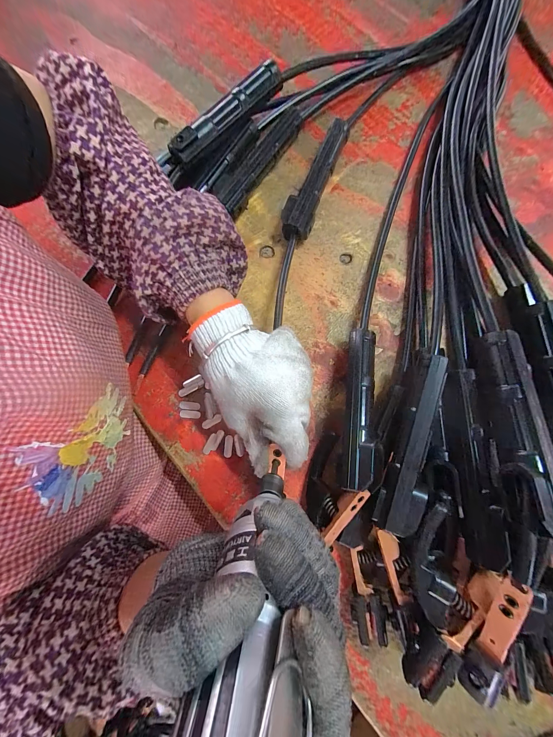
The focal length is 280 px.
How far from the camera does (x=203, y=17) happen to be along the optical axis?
0.42m

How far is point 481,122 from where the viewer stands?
342 millimetres

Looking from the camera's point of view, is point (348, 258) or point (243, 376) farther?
point (348, 258)

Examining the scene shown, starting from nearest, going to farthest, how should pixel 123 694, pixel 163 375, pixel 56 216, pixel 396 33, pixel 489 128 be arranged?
pixel 123 694 → pixel 56 216 → pixel 163 375 → pixel 489 128 → pixel 396 33

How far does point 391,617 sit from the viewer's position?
9.39 inches

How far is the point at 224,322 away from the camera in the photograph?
21.8cm

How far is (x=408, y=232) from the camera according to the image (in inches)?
13.24

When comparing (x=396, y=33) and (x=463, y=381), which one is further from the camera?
(x=396, y=33)

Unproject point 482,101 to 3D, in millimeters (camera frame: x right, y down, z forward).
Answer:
(255, -332, 341)

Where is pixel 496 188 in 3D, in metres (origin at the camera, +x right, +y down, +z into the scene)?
(0.261, -0.214, 0.327)

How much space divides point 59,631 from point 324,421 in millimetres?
250

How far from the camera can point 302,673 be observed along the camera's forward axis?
0.09 meters

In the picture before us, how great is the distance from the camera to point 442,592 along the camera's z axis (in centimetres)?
21.1

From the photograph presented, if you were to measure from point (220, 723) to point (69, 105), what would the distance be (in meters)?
0.34

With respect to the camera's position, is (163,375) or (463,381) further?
(163,375)

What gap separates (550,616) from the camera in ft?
0.69

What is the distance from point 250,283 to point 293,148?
19.4 cm

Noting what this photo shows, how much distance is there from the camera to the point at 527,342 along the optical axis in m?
0.26

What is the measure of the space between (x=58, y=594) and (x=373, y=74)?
0.63m

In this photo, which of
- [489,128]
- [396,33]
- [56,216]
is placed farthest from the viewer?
[396,33]

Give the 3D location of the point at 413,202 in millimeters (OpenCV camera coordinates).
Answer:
(172, -208, 345)

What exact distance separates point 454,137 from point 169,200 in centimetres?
36.1

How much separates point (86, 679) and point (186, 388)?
0.22 meters
